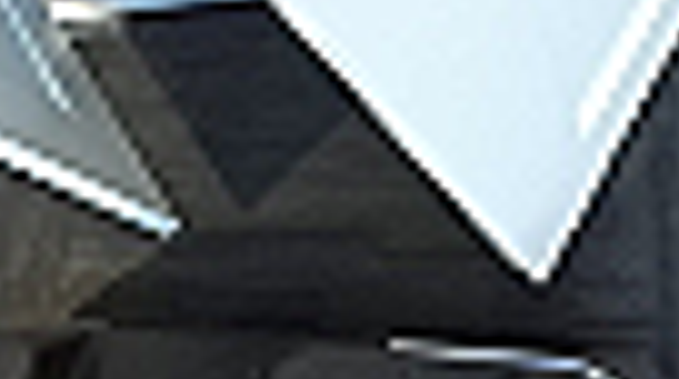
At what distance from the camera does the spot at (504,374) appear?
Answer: The spot at (504,374) sits about 20.1in away.
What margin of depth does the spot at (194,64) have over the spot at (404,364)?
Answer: Roughly 18.0in.
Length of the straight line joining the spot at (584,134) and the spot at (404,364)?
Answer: ~8.7in
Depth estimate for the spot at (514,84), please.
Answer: It's 19.6in away.
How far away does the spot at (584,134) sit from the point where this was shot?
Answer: The spot at (584,134) sits about 24.8in away.
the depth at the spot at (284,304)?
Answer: 34.4in.
